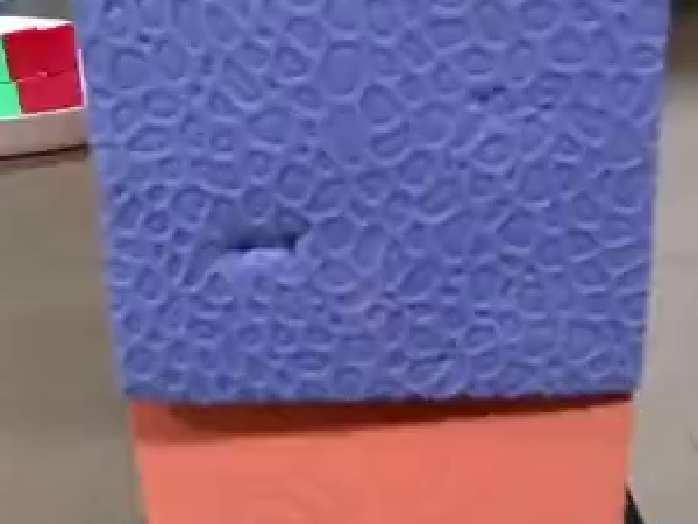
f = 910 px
Taking depth into account, the spot at (324,299) and the spot at (219,275) are 0.011 m apart.
The distance from the camera to the spot at (324,299) is 0.091 m.
The spot at (233,26) and the spot at (101,345) sit about 0.196 m from each other.
The range from the camera to the spot at (219,275) is 0.091 m.
The photo places the spot at (617,96) at a depth of 0.082 m.
The spot at (457,238) sits 0.087 m from the camera.
Of the spot at (12,520) and the spot at (101,345), the one sitting further away is the spot at (101,345).
